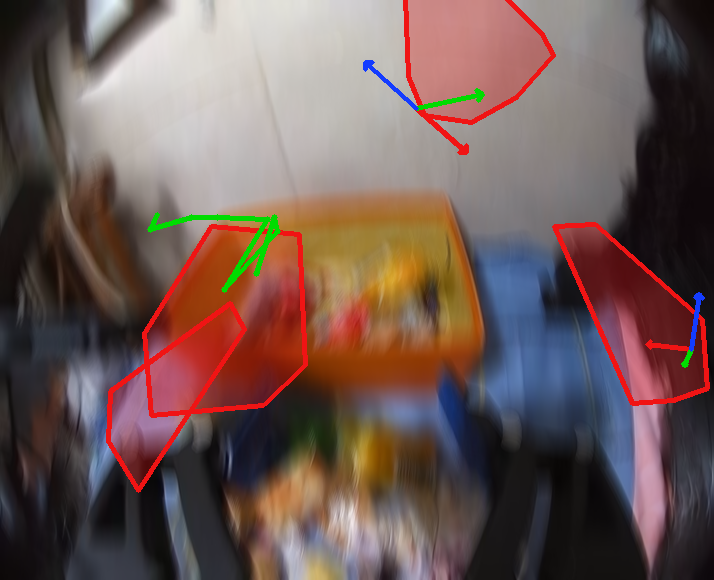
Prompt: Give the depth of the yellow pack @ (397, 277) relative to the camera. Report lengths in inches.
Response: 11.8 inches

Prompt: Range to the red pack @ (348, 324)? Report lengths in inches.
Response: 11.0 inches

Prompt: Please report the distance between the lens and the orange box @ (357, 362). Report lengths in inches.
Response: 8.9 inches

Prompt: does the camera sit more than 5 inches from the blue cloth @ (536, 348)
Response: yes

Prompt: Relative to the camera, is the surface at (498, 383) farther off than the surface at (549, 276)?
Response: no

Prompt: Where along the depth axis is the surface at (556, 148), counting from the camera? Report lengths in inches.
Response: 9.3 inches

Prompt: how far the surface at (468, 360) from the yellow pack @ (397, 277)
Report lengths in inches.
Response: 4.9 inches

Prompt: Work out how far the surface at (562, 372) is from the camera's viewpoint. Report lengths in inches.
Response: 10.3 inches

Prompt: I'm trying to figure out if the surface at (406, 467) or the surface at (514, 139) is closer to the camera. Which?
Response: the surface at (406, 467)

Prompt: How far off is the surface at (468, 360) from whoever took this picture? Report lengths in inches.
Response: 8.5 inches

